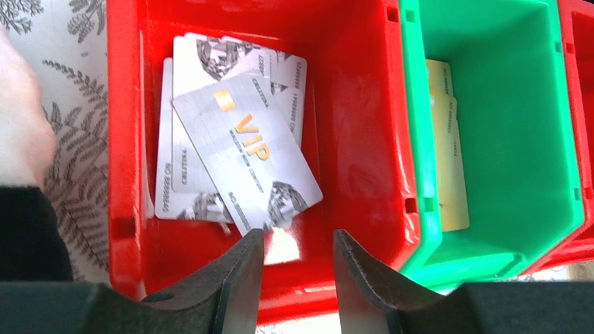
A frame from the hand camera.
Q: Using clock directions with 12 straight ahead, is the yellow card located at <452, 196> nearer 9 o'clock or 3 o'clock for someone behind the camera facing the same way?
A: 3 o'clock
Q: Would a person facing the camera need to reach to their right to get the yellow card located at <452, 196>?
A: no
